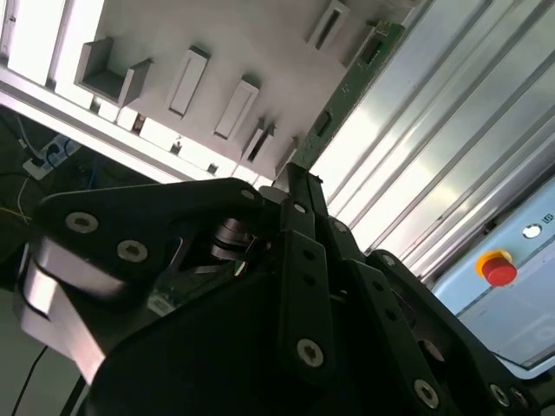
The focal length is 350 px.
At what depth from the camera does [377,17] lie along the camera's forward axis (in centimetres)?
26.6

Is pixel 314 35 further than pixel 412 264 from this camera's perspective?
No

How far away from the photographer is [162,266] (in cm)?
7.6

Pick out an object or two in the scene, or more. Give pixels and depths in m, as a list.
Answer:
- red emergency-stop button [500, 269]: 0.340 m

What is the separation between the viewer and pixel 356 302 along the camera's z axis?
0.299 feet

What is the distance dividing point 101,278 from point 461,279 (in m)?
0.394

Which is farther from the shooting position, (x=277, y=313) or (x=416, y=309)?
(x=416, y=309)

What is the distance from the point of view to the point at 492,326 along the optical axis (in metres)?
0.415

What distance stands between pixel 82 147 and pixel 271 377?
1.345 metres

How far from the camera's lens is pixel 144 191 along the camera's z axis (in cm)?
9.3

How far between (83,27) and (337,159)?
0.247 m

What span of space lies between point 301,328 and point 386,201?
31.4cm

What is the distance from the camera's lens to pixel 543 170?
0.340 m

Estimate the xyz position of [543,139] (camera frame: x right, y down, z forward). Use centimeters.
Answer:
(25.5, -6.3, 32.4)

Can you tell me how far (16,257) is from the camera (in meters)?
1.177

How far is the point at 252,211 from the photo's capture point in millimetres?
118

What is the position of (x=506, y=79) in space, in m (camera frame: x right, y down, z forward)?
(0.201, -0.110, 0.296)

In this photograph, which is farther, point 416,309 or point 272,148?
point 272,148
